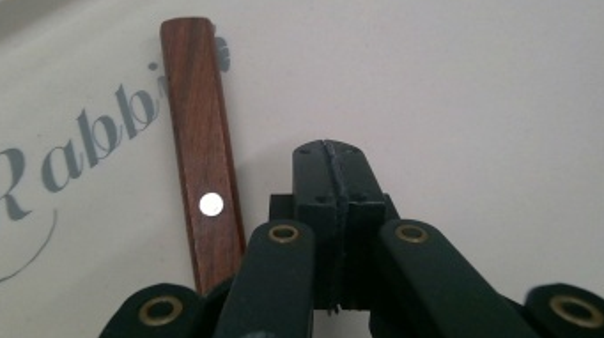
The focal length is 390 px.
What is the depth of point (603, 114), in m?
0.139
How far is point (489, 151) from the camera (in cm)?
12.7
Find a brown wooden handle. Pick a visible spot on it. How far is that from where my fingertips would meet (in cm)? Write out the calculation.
Where the fingertips would meet: pixel (319, 175), depth: about 11.2 cm
Brown wooden handle: pixel (186, 32), depth: about 12.0 cm
Ahead = object depth - fingertip depth = 12.0 - 11.2 = 0.8 cm
Right of the fingertips: about -4.1 cm
Down from the fingertips: about -4.4 cm
Total distance = sqrt(ahead^2 + right^2 + down^2) = sqrt(0.8^2 + (-4.1)^2 + (-4.4)^2) = 6.1 cm
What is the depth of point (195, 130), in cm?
10.8
